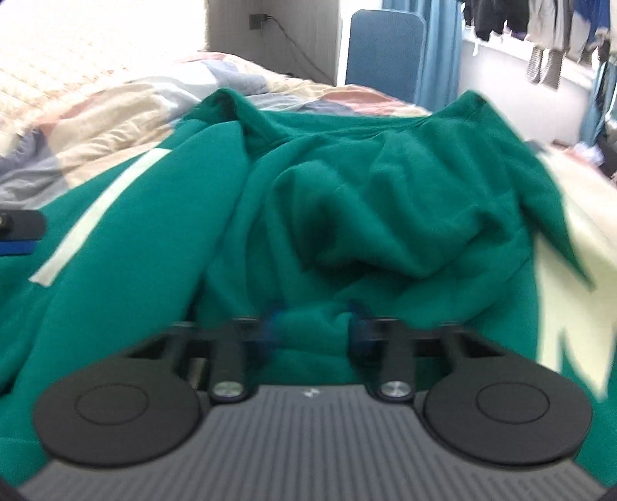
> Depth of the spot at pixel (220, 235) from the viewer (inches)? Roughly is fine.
7in.
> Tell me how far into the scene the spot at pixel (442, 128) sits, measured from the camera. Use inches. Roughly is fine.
10in.
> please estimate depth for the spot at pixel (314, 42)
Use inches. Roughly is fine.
46in.
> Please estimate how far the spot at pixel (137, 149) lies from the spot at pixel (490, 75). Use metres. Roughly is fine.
2.21m.
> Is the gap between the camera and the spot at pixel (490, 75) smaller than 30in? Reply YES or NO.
NO.
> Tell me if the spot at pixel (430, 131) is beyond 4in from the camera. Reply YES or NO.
YES.
